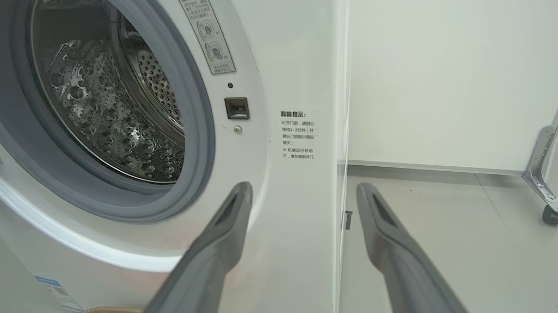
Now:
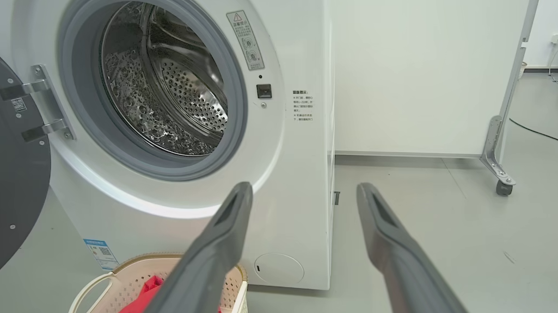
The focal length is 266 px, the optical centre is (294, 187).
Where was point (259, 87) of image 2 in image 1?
[229, 101]
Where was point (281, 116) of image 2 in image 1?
[265, 148]
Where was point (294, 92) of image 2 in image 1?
[283, 114]
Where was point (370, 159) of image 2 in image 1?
[388, 169]
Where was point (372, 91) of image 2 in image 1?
[395, 92]
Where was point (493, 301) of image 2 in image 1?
out of view
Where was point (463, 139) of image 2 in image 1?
[504, 152]
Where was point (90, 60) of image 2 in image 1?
[12, 57]
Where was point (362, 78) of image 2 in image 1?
[384, 76]
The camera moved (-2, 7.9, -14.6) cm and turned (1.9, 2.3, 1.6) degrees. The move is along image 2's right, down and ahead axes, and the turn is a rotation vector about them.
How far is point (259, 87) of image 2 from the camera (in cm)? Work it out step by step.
Same point in image 1: (229, 101)
Lens distortion: small
With the camera's turn undone = (229, 101) rotated by (-1.9, -2.3, -1.6) degrees = (216, 112)
Shift in x = 216 - 259 = -43 px
Pixels from centre = 216 - 294 = -78 px
Depth = (focal length · move right - pixels from centre · move ahead) / shift = (266 · (-2) - (-78) · (-14.6)) / (-43) = (-532 - 1138.8) / (-43) = -1670.8 / (-43) = 38.9 cm
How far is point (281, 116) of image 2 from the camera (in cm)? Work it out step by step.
Same point in image 1: (265, 148)
Lens distortion: small
With the camera's turn undone = (265, 148) rotated by (-1.9, -2.3, -1.6) degrees = (253, 158)
Shift in y = 158 - 116 = 42 px
Pixels from centre = 158 - 187 = -29 px
Depth = (focal length · move down - pixels from centre · move ahead) / shift = (266 · 7.9 - (-29) · (-14.6)) / 42 = (2101.4 - 423.4) / 42 = 1678 / 42 = 40.0 cm
